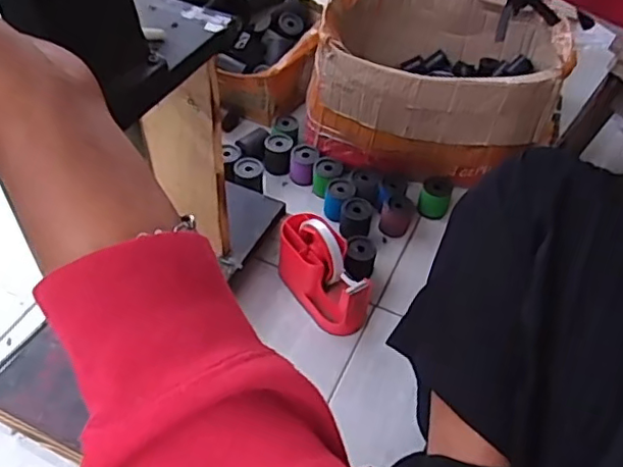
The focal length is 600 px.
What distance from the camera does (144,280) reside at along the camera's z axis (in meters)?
0.239

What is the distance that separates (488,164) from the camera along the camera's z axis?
0.894m

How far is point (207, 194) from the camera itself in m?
0.690

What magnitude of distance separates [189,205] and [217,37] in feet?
0.831

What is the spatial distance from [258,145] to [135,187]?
27.04 inches

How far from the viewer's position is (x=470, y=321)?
1.872 ft

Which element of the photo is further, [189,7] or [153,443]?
[189,7]

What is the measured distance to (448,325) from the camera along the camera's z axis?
1.924 feet

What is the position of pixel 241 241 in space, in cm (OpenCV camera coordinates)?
(-9.0, 1.0, 75.8)

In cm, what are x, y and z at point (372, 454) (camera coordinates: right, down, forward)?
(6.7, 24.3, 65.5)

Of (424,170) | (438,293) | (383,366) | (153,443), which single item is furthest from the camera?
(424,170)

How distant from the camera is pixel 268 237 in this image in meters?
0.858

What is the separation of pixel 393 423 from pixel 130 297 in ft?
1.690

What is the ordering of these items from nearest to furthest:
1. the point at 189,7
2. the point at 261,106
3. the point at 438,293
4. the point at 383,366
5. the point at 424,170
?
the point at 189,7, the point at 438,293, the point at 383,366, the point at 424,170, the point at 261,106

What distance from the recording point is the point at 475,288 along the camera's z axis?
22.65 inches

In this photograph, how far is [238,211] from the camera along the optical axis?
2.540 ft

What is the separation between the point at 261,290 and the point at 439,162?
1.086ft

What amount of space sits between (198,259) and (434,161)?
0.685 m

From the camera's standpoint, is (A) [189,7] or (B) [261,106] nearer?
(A) [189,7]

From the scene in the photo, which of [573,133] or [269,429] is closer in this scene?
[269,429]

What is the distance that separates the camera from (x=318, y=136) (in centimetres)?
93.0

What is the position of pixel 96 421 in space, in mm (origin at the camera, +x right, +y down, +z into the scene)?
(-84, 73, 229)

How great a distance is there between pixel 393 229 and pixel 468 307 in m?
0.304
